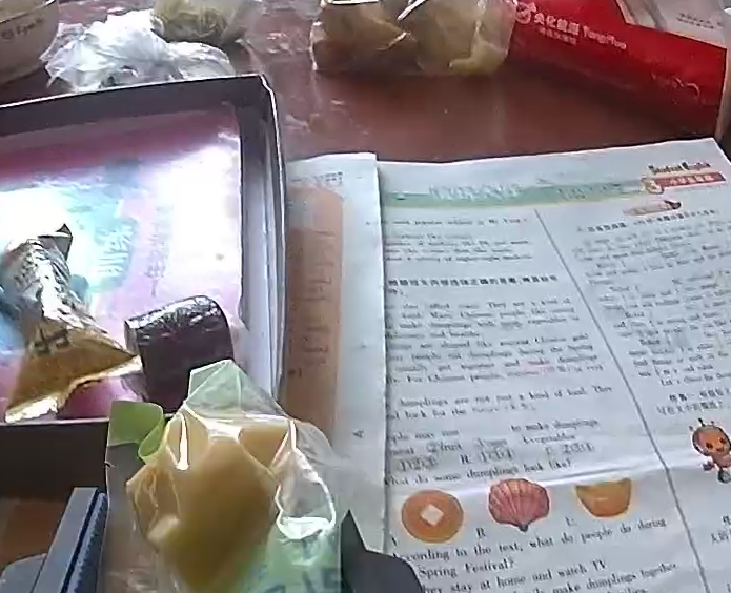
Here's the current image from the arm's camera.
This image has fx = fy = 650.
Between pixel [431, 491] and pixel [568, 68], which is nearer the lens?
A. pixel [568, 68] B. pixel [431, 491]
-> B
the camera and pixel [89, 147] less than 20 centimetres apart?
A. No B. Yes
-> A
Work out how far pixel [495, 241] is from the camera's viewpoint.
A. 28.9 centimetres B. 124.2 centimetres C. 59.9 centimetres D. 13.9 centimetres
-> A
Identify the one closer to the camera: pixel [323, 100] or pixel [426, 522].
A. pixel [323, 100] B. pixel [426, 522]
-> B
